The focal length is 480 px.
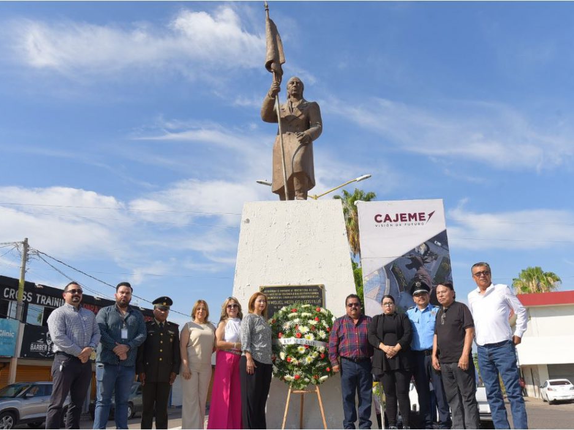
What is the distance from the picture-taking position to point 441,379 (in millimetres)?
5113

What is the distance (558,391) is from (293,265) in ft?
64.1

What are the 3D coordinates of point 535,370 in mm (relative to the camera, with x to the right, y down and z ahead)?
(13808, 8659, 26840)

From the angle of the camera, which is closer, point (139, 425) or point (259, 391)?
point (259, 391)

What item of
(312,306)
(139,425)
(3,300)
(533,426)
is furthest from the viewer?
(3,300)

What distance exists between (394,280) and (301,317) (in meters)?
2.81

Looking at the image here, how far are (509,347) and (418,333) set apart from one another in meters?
1.23

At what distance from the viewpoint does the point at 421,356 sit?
550 centimetres

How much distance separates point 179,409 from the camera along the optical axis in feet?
86.3

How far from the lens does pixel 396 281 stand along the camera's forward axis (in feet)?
27.2

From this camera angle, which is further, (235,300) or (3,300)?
(3,300)

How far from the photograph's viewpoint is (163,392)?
5.30m

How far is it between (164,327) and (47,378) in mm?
17031

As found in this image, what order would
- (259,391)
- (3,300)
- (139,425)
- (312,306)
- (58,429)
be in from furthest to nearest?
(3,300), (139,425), (312,306), (259,391), (58,429)

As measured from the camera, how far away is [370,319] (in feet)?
19.1

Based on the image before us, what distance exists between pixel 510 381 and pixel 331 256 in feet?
10.3

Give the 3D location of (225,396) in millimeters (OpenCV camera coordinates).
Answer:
(-700, 2054, 5489)

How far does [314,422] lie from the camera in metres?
6.20

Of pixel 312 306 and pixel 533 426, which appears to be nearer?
pixel 312 306

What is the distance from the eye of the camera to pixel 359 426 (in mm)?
5319

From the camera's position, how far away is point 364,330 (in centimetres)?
561

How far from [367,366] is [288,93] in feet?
16.2

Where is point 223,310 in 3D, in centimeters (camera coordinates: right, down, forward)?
(-76, 115, 581)
